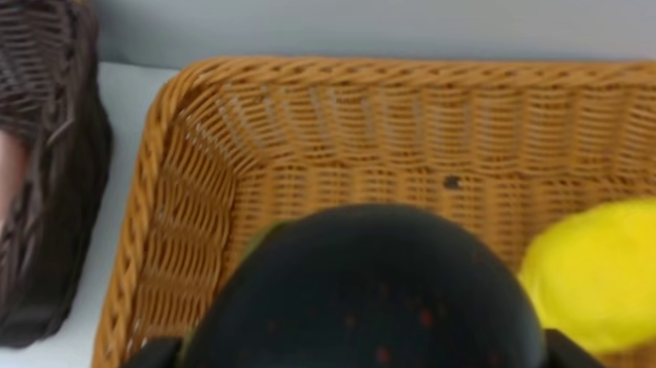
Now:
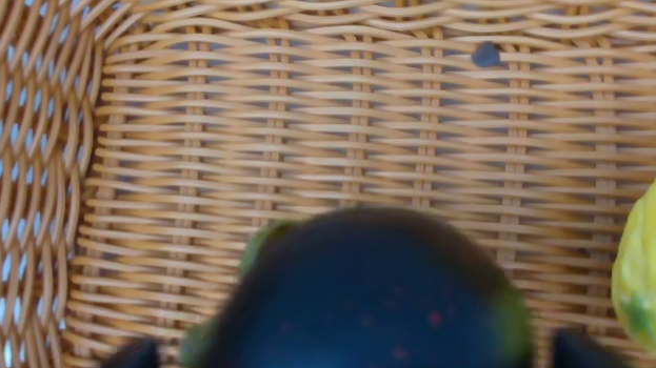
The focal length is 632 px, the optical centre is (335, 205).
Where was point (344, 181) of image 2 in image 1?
hidden
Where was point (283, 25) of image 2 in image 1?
[338, 165]
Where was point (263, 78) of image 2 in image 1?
[326, 194]
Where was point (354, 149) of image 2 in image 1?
hidden
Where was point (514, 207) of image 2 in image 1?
hidden
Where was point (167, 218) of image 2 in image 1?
hidden
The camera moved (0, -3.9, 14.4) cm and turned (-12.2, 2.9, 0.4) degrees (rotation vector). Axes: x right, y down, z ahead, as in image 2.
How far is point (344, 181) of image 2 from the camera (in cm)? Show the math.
Match in image 1: hidden, so can't triangulate
Depth by eye ≈ 23.1 cm
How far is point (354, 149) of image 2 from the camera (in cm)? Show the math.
Match in image 1: hidden, so can't triangulate
Depth by eye ≈ 23.1 cm
